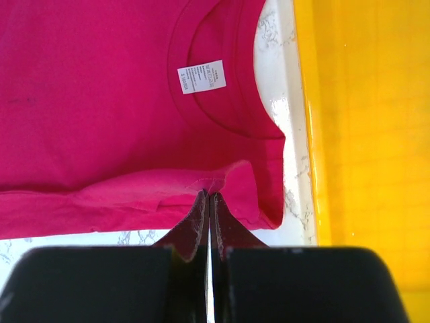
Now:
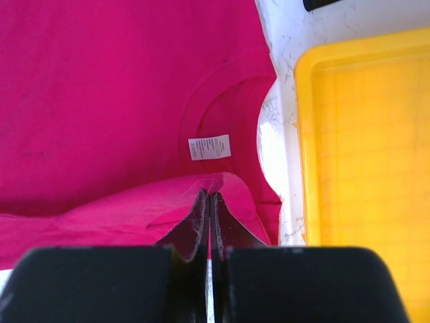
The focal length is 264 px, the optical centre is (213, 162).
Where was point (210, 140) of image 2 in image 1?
[201, 67]
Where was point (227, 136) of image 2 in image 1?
[220, 62]
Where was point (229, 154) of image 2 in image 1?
[224, 84]
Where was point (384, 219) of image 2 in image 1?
[403, 151]
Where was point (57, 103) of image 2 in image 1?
[37, 39]
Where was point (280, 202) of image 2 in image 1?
[284, 138]
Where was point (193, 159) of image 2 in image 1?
[184, 92]
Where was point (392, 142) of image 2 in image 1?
[413, 56]
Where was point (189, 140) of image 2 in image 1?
[179, 70]
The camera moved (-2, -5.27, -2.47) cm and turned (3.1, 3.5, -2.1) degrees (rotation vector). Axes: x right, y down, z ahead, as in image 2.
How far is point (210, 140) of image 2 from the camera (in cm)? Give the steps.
Same point in image 1: (201, 67)
Lens distortion: small
With the camera's turn undone = (201, 67) rotated by (-3.1, -3.5, 2.1) degrees = (188, 82)
Shift in y = 82 - 140 = -58 px
Pixels from centre = 82 - 162 = -80 px
Depth = (focal length · move down - pixels from centre · move ahead) / shift = (264 · (-5.27) - (-80) · (-2.47)) / (-58) = (-1391.28 - 197.6) / (-58) = -1588.88 / (-58) = 27.4 cm
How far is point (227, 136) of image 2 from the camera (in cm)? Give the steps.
Same point in image 1: (220, 62)
Lens distortion: small
With the camera's turn undone = (220, 62) rotated by (-3.1, -3.5, 2.1) degrees = (207, 78)
Shift in y = 78 - 136 = -58 px
Pixels from centre = 78 - 162 = -84 px
Depth = (focal length · move down - pixels from centre · move ahead) / shift = (264 · (-5.27) - (-84) · (-2.47)) / (-58) = (-1391.28 - 207.48) / (-58) = -1598.76 / (-58) = 27.6 cm
